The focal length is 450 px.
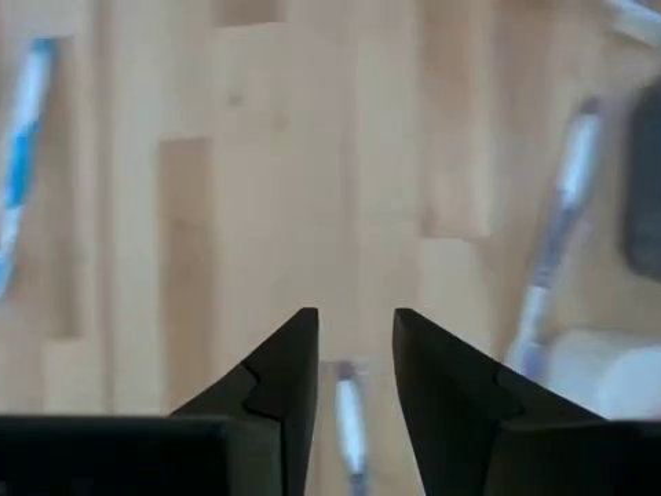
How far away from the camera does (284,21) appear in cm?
29.2

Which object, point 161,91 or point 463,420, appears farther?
point 161,91

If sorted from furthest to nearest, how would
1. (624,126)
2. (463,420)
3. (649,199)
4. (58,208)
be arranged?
(58,208), (624,126), (649,199), (463,420)

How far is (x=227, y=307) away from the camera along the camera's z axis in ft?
0.985

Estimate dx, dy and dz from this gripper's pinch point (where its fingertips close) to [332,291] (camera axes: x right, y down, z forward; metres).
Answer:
(-0.005, 0.010, 0.186)

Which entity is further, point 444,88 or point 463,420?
point 444,88

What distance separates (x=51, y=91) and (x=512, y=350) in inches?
14.04

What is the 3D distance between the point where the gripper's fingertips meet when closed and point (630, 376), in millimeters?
174

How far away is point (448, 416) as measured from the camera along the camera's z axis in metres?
0.073

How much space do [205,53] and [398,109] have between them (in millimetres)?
134

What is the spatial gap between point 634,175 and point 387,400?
0.205 m

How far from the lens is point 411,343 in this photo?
0.291 feet

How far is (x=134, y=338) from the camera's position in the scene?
0.998ft

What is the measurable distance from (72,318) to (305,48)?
24.5 centimetres

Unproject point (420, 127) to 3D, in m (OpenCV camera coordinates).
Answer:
(0.058, -0.078, 0.290)

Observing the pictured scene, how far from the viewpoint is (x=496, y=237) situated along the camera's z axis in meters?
0.289

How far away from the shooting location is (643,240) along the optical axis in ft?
0.864

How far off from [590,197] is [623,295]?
65mm

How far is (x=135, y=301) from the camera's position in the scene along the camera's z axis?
30.3 centimetres

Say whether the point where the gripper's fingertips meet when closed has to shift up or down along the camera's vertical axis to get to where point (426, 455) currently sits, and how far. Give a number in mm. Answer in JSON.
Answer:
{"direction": "down", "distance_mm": 20}

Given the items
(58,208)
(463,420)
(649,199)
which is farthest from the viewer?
(58,208)

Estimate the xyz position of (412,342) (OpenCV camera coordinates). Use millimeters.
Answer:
(16, 18, 88)

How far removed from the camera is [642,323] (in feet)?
0.936

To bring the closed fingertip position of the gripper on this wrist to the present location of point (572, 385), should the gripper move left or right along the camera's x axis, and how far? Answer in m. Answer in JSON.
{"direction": "right", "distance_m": 0.122}

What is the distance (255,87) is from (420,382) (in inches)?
10.11

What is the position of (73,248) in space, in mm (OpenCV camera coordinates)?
(-180, 0, 305)

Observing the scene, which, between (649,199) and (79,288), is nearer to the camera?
(649,199)
